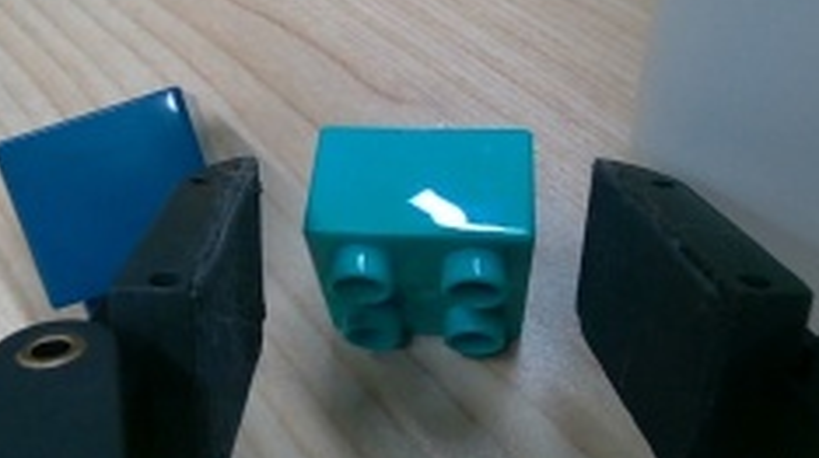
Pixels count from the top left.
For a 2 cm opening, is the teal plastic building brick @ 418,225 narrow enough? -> No.
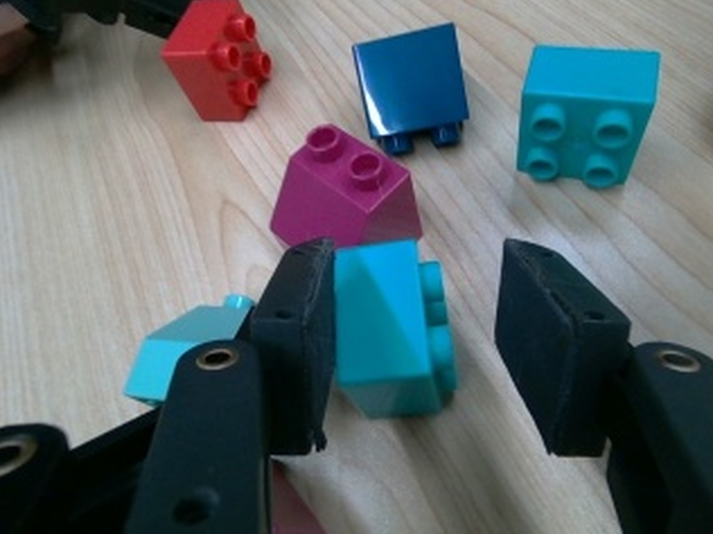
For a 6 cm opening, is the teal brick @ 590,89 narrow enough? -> Yes.
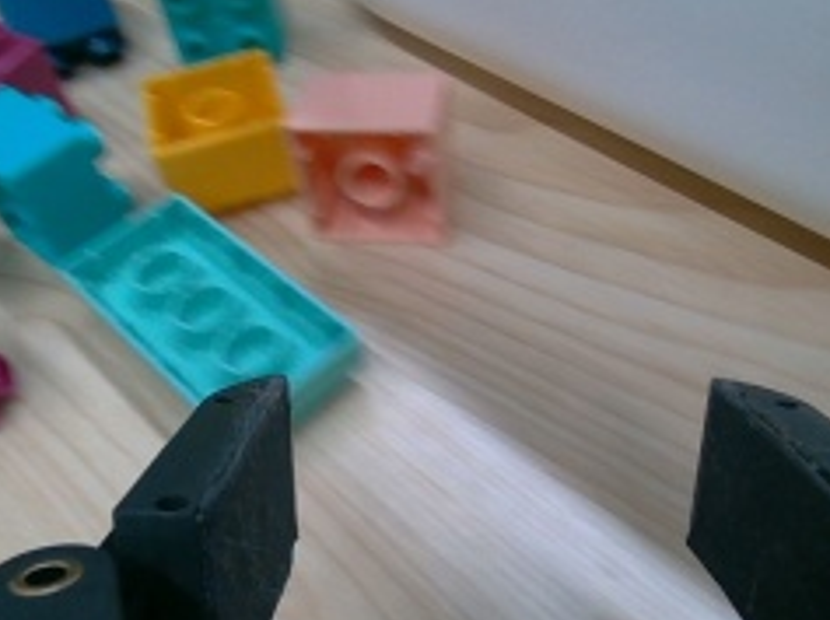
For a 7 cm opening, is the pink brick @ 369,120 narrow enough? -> Yes.
